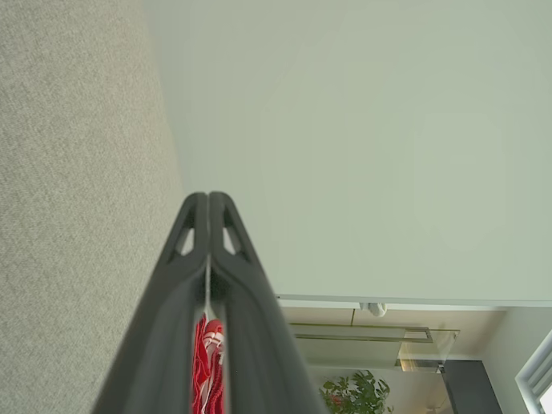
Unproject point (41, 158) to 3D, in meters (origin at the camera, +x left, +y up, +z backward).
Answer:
(0.118, 0.025, -0.179)

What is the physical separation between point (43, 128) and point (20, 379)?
0.420 ft

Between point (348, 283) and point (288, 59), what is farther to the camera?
point (348, 283)

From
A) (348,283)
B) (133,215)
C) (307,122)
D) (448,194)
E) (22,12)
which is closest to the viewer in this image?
(22,12)

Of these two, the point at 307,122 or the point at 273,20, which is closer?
the point at 273,20

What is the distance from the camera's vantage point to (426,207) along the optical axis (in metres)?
0.878

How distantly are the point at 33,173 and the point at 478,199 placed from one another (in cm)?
87.0

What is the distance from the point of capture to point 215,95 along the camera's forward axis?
736 mm

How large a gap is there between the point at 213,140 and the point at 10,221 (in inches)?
25.65

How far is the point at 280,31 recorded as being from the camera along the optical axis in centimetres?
67.1

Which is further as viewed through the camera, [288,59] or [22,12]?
[288,59]

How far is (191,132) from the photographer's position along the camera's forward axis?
0.781 metres

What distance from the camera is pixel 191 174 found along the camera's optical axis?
2.769 feet

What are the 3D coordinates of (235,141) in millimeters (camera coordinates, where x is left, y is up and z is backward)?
(82, 136, -797)

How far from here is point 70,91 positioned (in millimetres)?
201

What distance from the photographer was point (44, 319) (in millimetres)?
189

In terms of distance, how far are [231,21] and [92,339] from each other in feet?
1.920

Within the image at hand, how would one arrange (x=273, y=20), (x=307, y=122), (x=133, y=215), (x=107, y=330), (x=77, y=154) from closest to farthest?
(x=77, y=154) < (x=107, y=330) < (x=133, y=215) < (x=273, y=20) < (x=307, y=122)

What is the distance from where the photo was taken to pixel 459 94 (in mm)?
745

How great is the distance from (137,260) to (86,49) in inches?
6.49

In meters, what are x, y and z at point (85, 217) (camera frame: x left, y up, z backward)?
(0.115, -0.007, -0.221)

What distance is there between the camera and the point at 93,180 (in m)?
0.229

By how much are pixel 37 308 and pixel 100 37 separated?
0.175 meters
